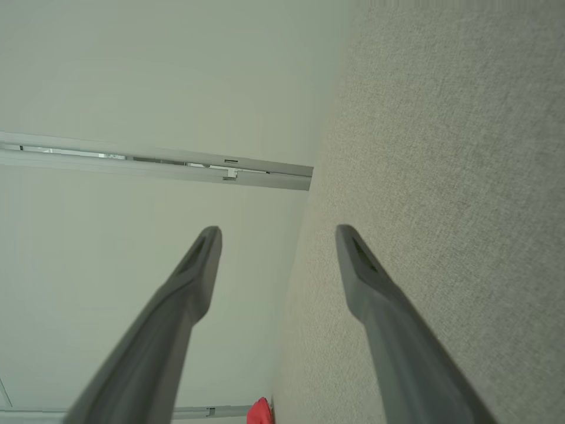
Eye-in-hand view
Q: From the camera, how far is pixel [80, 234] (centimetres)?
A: Roughly 73.0 cm.
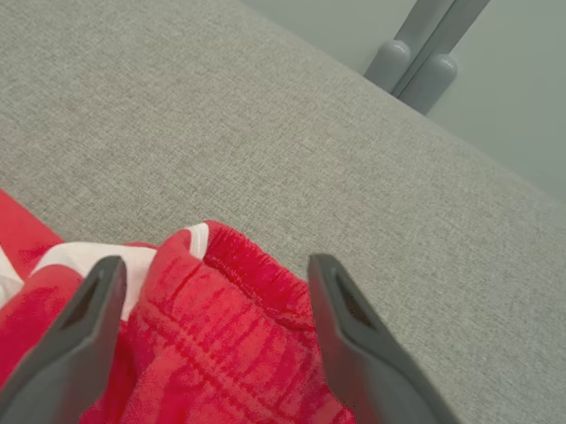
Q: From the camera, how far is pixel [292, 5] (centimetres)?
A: Roughly 59.3 cm.
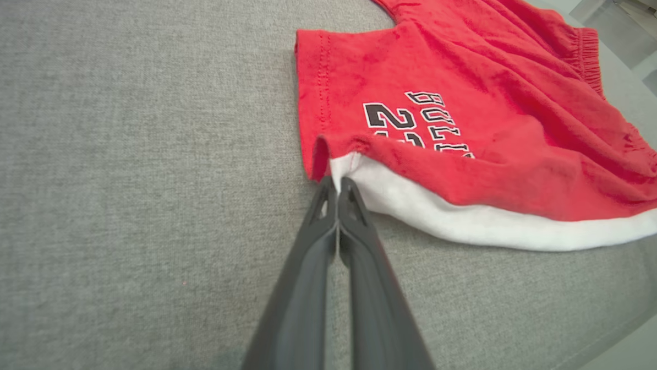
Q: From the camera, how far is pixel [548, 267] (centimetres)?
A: Roughly 15.2 cm.
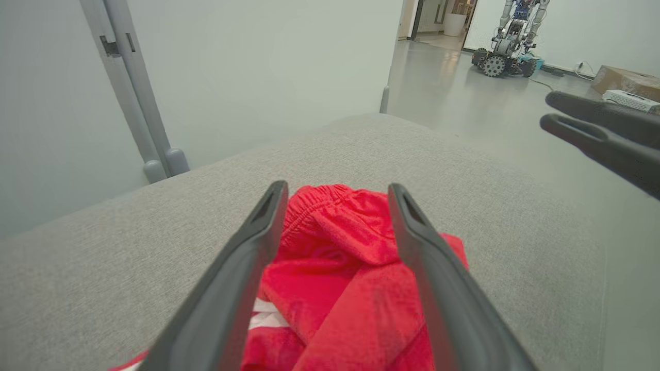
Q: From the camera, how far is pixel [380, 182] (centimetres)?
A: Roughly 32.8 cm.
